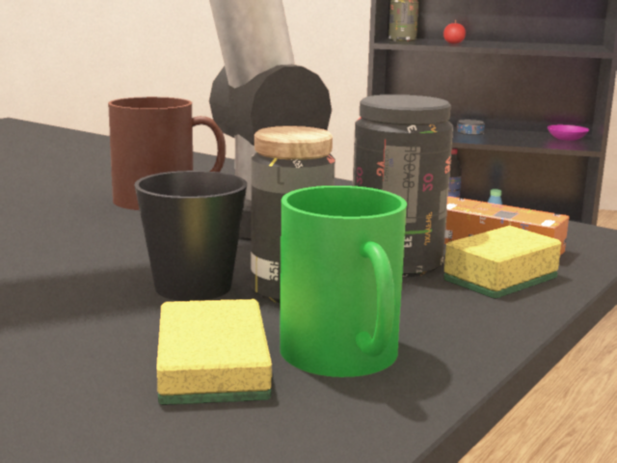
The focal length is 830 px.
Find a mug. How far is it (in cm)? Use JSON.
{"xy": [341, 279], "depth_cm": 51.8}
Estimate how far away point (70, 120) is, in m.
4.45
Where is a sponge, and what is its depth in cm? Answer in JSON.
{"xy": [501, 261], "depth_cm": 66.6}
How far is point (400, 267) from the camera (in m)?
0.54
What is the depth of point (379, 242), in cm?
51.7
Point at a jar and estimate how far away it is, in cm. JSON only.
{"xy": [409, 168], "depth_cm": 68.5}
